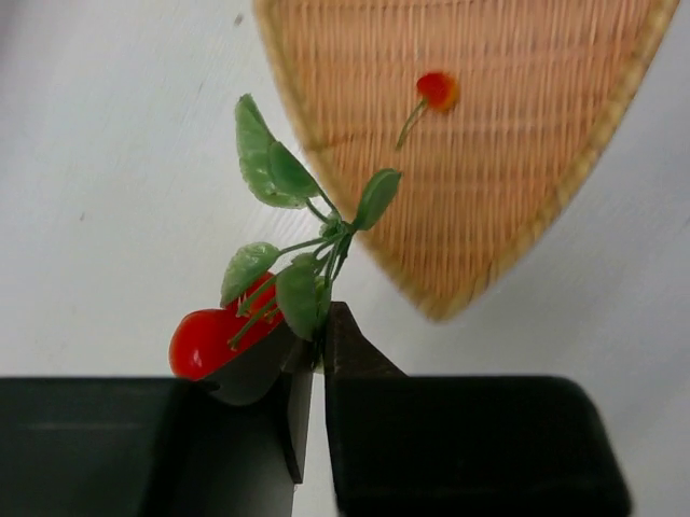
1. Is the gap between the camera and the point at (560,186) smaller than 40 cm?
yes
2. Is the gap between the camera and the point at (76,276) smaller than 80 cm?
yes
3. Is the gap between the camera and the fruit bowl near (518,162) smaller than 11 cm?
no
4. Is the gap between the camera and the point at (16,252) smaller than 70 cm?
yes
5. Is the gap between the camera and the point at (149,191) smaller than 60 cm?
yes
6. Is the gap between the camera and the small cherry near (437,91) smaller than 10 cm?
no
